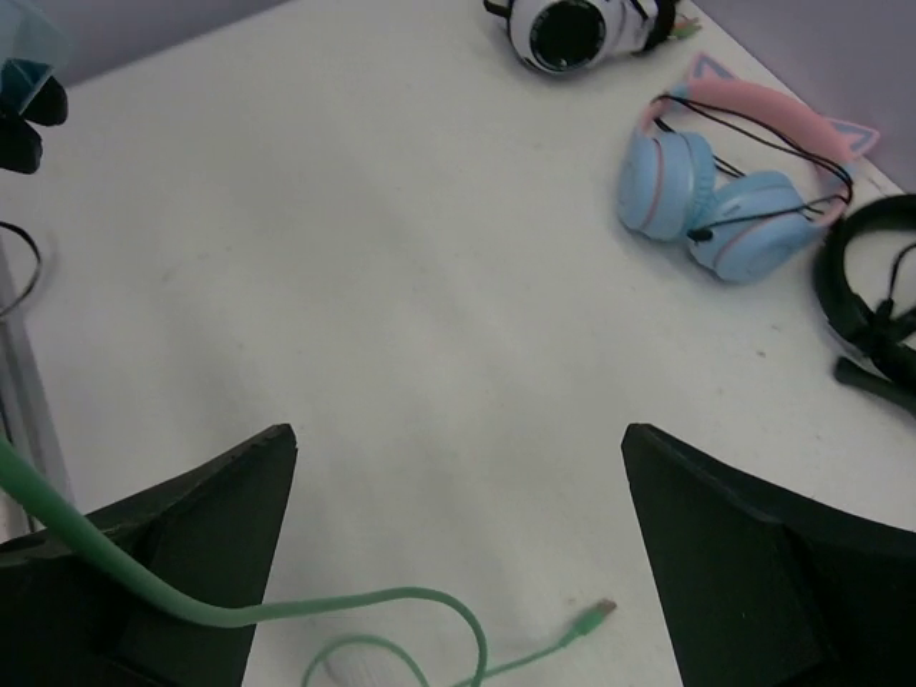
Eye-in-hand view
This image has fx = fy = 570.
> To move the black headset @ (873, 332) off the picture by the shortest route, should it be slid right or left?
right
> Suppose the picture is rotated 270 degrees clockwise. Is the black headset then in the top or bottom half?
top
> Starting from the middle of the photo, should the arm slide left or right to avoid the padded ear cup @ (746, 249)?
left
> If the gripper's shell got scuffed by the padded ear cup, which side, right or left in the camera's view, would the scuff least likely be on?
left
